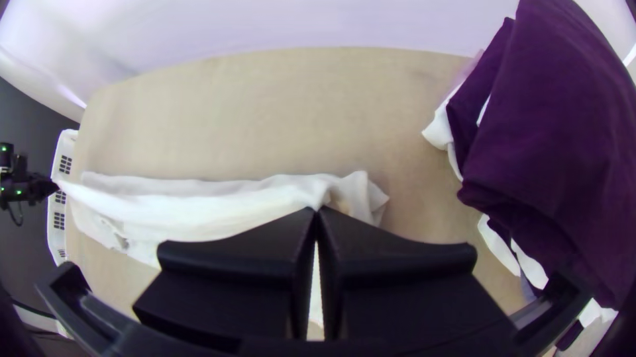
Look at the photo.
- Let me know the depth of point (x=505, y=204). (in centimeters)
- Point (x=505, y=204) sits about 9.3 centimeters away.
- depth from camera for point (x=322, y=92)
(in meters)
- Roughly 0.257 meters from the viewpoint.
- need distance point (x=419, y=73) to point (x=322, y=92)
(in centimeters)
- I'd say 11.9 centimeters.
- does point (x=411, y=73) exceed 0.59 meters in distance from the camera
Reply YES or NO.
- NO.
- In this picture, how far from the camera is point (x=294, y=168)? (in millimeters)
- I'd estimate 239 millimeters.
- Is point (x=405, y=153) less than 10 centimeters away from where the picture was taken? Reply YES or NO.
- NO.
